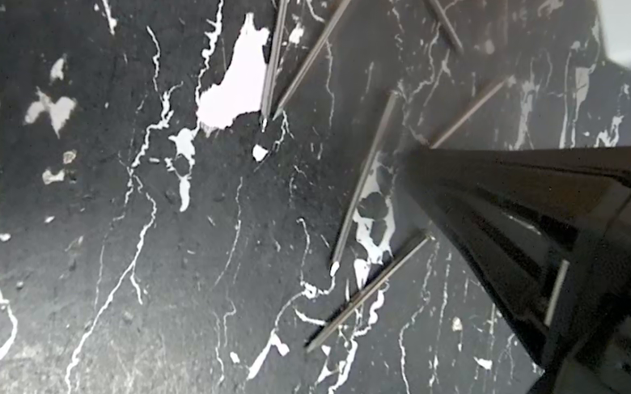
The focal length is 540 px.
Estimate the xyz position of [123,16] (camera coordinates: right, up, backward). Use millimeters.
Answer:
(-61, 53, -158)

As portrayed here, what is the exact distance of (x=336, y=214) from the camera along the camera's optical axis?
22.7 cm

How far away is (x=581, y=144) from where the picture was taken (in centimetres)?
33.4

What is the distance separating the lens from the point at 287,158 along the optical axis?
0.680 ft

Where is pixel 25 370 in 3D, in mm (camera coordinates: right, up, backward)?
(-88, -49, -155)

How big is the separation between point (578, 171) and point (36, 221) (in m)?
0.176

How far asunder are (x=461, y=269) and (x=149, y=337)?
16.0 centimetres

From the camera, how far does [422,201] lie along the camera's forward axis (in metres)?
0.251

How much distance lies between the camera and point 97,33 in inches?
6.04

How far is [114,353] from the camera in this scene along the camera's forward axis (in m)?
0.173

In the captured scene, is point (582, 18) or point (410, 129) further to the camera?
point (582, 18)

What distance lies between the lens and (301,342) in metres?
0.224

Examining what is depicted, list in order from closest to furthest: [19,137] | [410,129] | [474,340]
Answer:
[19,137]
[410,129]
[474,340]

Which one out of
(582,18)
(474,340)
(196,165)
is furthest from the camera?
(582,18)

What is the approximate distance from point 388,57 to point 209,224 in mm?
102

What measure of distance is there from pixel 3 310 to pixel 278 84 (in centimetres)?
11.7

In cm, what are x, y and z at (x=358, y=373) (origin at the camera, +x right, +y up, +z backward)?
(1.4, -6.8, -24.7)

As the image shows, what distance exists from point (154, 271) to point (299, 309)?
66mm

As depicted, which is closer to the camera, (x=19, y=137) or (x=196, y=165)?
(x=19, y=137)

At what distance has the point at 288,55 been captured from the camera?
0.201 metres

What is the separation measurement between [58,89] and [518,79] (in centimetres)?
22.5

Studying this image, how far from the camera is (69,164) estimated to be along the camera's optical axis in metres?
0.154

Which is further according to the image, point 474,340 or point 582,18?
point 582,18
